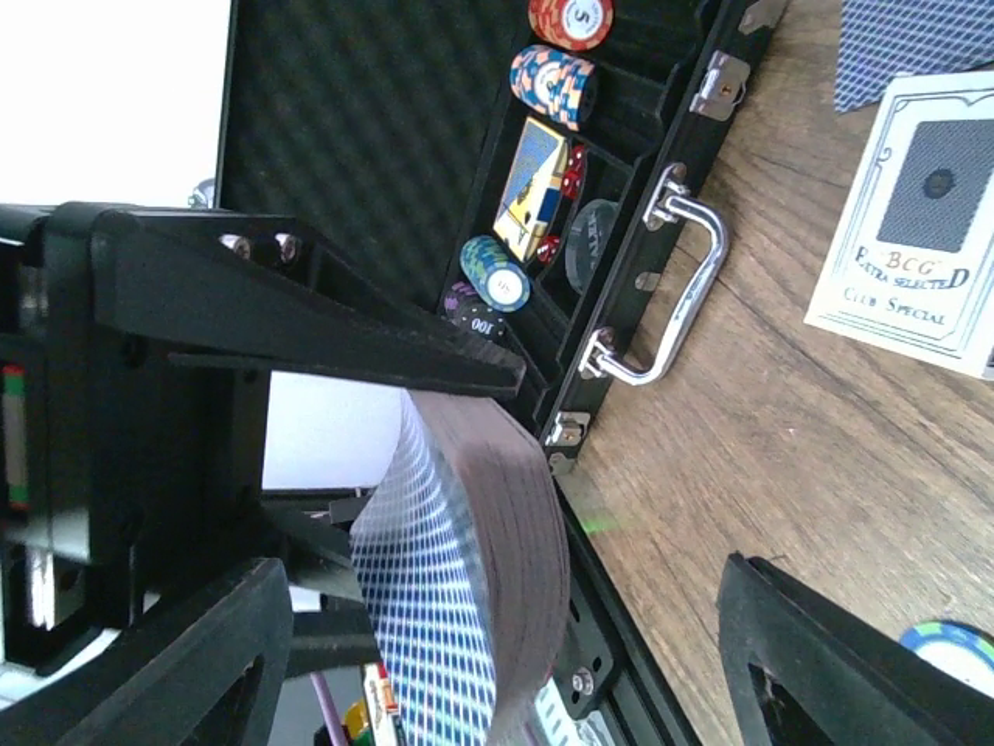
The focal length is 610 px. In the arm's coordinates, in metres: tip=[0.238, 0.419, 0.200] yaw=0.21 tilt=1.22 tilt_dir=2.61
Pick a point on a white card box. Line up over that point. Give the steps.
White card box: pixel (906, 280)
Spot straight below the gripper: (503, 591)
Offset right in the picture ≈ -0.020 m (measured parallel to the ground, though from here the point appears right of the landing spot)
Offset up in the picture ≈ 0.091 m
Picture right, in the arm's axes = (cos(yaw), sin(yaw)) = (cos(0.21), sin(0.21)) = (0.978, 0.208)
Picture up, in the arm's axes = (-sin(yaw), cos(yaw)) = (-0.208, 0.978)
Move = offset right × picture right + offset up × picture up = -0.020 × (0.978, 0.208) + 0.091 × (-0.208, 0.978) = (-0.038, 0.085) m
Goal = tip + move = (0.238, 0.419) + (-0.038, 0.085) = (0.200, 0.504) m
Distance to move = √((-0.038)² + 0.085²) = 0.093 m
Already lined up (within 0.02 m)? 0.093 ≥ 0.02, so no
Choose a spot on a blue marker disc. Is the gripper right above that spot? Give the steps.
Blue marker disc: pixel (951, 645)
Spot straight below the gripper: (503, 591)
Offset right in the picture ≈ -0.038 m (measured parallel to the ground, though from here the point appears right of the landing spot)
Offset up in the picture ≈ -0.028 m
Picture right, in the arm's axes = (cos(yaw), sin(yaw)) = (cos(0.21), sin(0.21)) = (0.978, 0.208)
Picture up, in the arm's axes = (-sin(yaw), cos(yaw)) = (-0.208, 0.978)
Move = offset right × picture right + offset up × picture up = -0.038 × (0.978, 0.208) + (-0.028) × (-0.208, 0.978) = (-0.031, -0.035) m
Goal = tip + move = (0.238, 0.419) + (-0.031, -0.035) = (0.207, 0.384) m
Distance to move = √((-0.031)² + (-0.035)²) = 0.047 m
Lined up (within 0.02 m)? 0.047 ≥ 0.02, so no
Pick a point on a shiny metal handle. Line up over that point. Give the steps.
Shiny metal handle: pixel (671, 202)
Spot straight below the gripper: (503, 591)
Offset right in the picture ≈ -0.118 m (measured parallel to the ground, though from here the point appears right of the landing spot)
Offset up in the picture ≈ 0.168 m
Picture right, in the arm's axes = (cos(yaw), sin(yaw)) = (cos(0.21), sin(0.21)) = (0.978, 0.208)
Picture up, in the arm's axes = (-sin(yaw), cos(yaw)) = (-0.208, 0.978)
Move = offset right × picture right + offset up × picture up = -0.118 × (0.978, 0.208) + 0.168 × (-0.208, 0.978) = (-0.150, 0.140) m
Goal = tip + move = (0.238, 0.419) + (-0.150, 0.140) = (0.088, 0.559) m
Distance to move = √((-0.150)² + 0.140²) = 0.205 m
Already lined up (within 0.02 m)? 0.205 ≥ 0.02, so no
